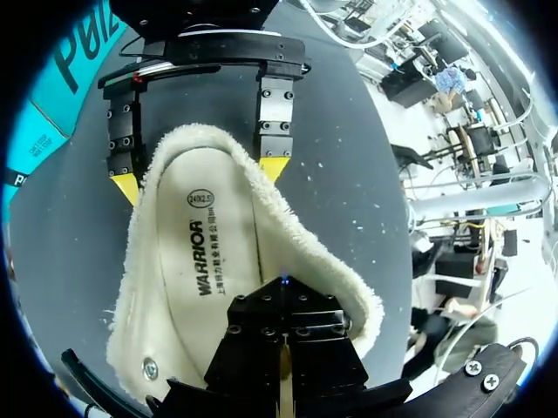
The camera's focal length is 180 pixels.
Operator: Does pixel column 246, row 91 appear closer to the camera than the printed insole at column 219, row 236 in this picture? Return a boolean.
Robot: false
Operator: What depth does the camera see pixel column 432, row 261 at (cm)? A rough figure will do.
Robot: I'd estimate 69 centimetres.
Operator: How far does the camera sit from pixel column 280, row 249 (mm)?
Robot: I'd say 108 millimetres.
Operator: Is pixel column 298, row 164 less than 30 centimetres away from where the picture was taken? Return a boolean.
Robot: true
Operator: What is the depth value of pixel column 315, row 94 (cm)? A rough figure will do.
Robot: The depth is 18 centimetres.
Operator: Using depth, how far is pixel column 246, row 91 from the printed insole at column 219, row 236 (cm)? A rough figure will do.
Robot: approx 15 centimetres
